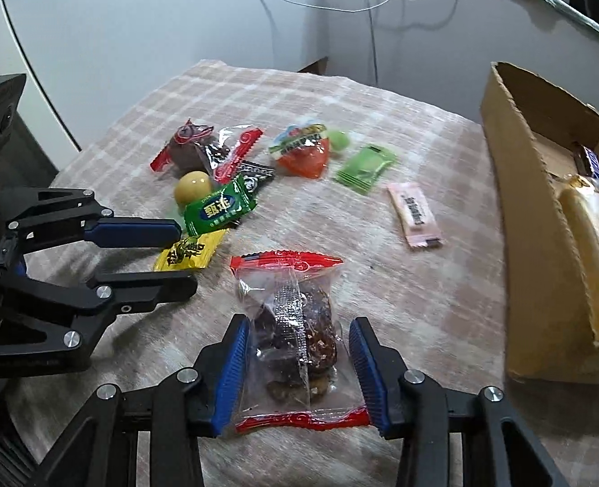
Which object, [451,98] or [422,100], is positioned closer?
[451,98]

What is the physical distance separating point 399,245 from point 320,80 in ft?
0.663

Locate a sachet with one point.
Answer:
[219,206]

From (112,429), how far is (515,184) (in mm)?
200

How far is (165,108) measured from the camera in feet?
0.859

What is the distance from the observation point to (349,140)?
19.1 cm

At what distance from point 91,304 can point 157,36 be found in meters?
0.374

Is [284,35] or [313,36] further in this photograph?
[313,36]

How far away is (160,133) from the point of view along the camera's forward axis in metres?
0.232

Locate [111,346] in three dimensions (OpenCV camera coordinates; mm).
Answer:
(-104, 56, 120)

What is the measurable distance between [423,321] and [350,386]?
46 mm

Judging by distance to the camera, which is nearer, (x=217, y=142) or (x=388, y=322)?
(x=388, y=322)

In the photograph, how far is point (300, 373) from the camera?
93 mm

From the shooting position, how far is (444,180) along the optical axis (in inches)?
6.45

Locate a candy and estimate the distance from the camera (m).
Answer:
(189, 252), 0.140 m

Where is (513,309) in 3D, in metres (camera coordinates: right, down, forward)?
(0.107, 0.032, 0.106)

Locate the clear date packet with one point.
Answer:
(293, 328)

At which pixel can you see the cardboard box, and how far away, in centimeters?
(535, 237), 9.1 centimeters

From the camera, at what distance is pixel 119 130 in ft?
0.839

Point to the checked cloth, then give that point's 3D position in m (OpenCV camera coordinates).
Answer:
[431, 328], at (0.061, 0.039, 0.115)

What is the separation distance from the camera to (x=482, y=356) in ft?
0.339

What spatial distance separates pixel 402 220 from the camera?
0.146 metres
